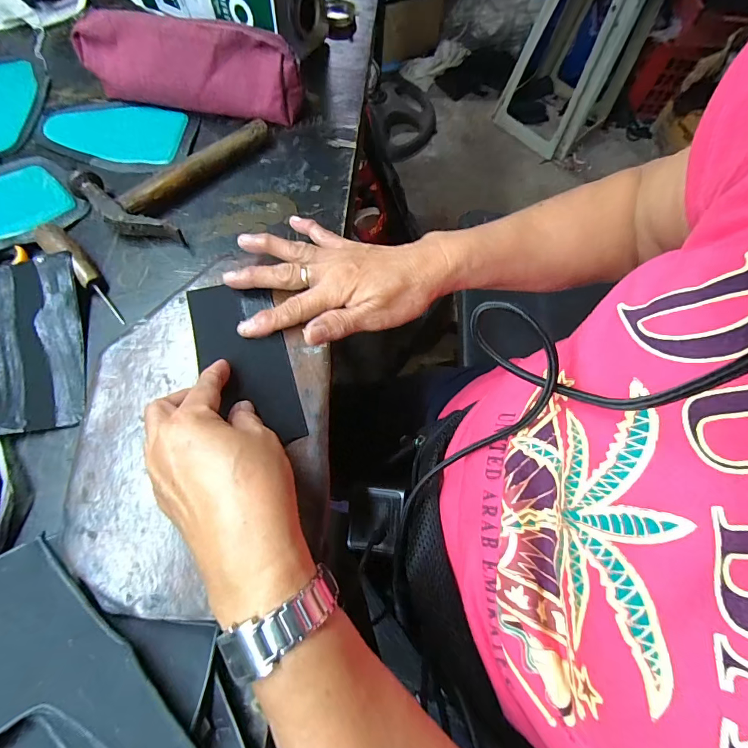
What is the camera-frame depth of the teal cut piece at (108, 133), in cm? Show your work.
Edge pixels: (40, 130), (190, 144)
Real span across the line of sight: about 16.0 cm
Apparent span = sqrt((190 - 40)^2 + (144 - 130)^2) = 151 px
Focal length: about 380 px
Depth = focal length * real span / apparent span = 380 * 16.0 / 151 = 40.3 cm
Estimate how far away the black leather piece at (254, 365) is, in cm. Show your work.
Edge pixels: (242, 291), (284, 445)
Real span across the line of sight: about 12.4 cm
Apparent span = sqrt((284 - 242)^2 + (445 - 291)^2) = 160 px
Depth = focal length * real span / apparent span = 380 * 12.4 / 160 = 29.4 cm
